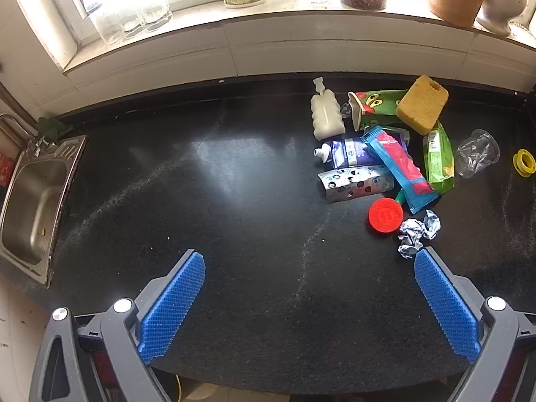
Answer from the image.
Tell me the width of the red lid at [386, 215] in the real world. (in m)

I'd estimate 0.049 m.

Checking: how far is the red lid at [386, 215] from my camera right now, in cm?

Depth: 34.5 cm.

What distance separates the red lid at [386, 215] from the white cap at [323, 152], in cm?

About 13.4 cm apart.

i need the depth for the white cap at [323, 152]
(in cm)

Roughly 39.5 cm.

